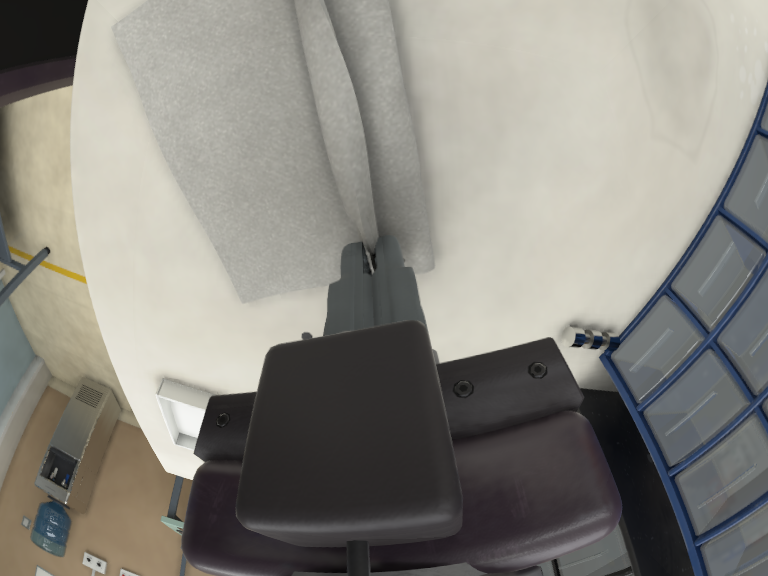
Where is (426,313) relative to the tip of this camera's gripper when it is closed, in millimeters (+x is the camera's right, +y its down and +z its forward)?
(34, 30, 67)

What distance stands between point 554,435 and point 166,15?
0.721ft

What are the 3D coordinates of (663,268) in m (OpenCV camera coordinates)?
(0.257, -0.018, 0.214)

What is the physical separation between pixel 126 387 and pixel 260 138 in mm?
330

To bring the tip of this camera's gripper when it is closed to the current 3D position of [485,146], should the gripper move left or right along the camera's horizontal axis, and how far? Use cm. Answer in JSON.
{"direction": "right", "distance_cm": 5.9}

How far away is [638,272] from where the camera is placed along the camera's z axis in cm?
21.5

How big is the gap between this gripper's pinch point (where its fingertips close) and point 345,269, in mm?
28

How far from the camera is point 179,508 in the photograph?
5.101 ft

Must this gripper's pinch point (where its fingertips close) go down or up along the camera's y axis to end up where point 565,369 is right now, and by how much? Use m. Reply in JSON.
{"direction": "down", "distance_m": 0.031}

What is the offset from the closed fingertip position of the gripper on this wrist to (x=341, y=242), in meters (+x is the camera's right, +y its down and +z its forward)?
(-0.020, -0.014, 0.023)

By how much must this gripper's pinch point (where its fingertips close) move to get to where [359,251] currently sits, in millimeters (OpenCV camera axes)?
(-7, -4, -16)

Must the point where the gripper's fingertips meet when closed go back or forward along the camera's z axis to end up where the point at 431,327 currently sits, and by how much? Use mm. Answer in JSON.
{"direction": "forward", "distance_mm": 75}

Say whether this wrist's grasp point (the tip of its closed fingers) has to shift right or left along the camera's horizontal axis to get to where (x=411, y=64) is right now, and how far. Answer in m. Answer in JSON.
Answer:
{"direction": "right", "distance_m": 0.018}

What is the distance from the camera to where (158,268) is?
0.18 metres

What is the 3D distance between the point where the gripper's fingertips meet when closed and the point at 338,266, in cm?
3.9

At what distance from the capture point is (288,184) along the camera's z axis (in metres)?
0.16

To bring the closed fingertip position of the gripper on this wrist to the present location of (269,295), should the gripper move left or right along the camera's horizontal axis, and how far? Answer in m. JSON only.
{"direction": "left", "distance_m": 0.070}

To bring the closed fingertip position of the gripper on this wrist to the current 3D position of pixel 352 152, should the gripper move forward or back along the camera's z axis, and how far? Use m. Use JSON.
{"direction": "back", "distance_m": 0.038}

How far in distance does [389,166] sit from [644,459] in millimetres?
415

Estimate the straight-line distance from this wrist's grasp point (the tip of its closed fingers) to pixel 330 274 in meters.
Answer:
0.04
